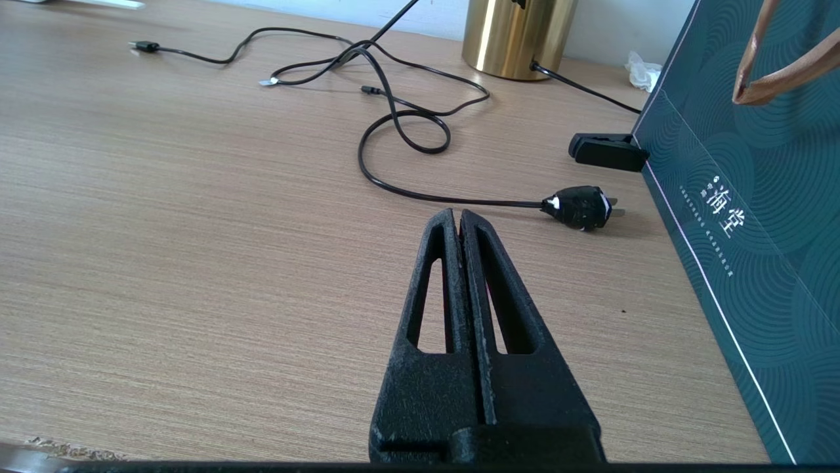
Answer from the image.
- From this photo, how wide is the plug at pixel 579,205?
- Around 33 millimeters, I'd say.
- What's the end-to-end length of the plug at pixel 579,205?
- 52 millimeters.
